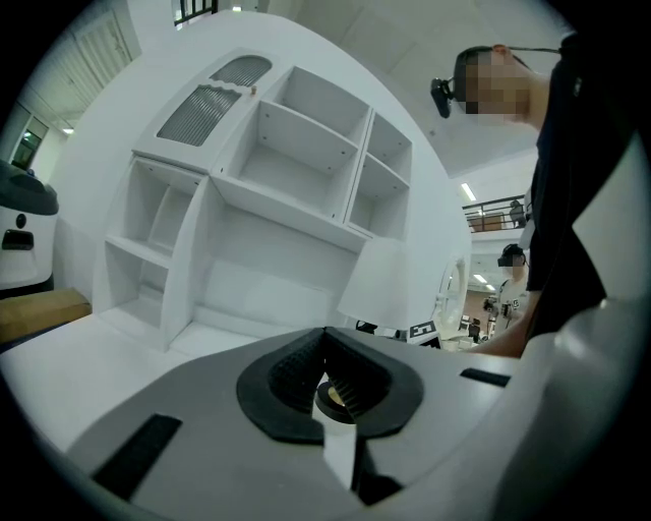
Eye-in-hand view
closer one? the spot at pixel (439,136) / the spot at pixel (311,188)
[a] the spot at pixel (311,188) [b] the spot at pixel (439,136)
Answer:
a
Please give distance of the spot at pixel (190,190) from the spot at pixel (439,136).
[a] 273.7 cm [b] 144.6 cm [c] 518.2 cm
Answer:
c
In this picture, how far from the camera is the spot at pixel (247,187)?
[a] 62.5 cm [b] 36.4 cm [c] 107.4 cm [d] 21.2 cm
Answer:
b
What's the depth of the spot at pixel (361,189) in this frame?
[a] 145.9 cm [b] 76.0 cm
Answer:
b
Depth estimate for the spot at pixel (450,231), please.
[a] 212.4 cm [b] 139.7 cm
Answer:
b
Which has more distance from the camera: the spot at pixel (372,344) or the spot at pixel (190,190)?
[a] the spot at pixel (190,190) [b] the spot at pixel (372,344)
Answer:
a
